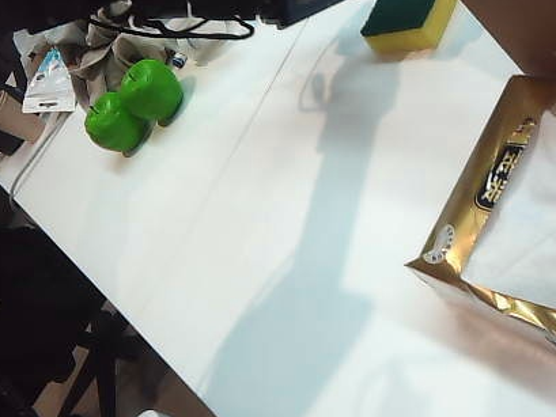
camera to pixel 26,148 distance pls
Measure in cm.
About 132.9 cm
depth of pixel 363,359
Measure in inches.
About 16.7 in
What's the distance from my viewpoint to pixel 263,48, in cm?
About 74.8 cm
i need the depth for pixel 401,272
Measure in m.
About 0.435 m
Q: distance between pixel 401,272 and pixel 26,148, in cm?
About 110.2 cm
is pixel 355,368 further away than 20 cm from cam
Yes
